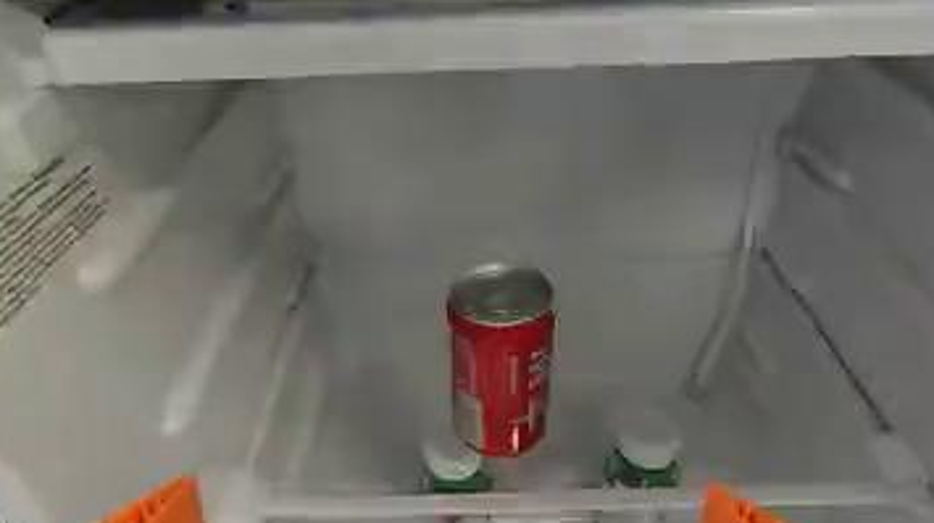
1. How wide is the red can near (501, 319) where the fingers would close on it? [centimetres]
About 5.3 centimetres.
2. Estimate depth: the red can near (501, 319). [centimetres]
About 32.3 centimetres.
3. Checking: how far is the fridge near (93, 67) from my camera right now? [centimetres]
About 19.7 centimetres.
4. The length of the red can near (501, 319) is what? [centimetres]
About 11.2 centimetres.
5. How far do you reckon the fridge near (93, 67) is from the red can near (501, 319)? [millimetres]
About 200 millimetres.
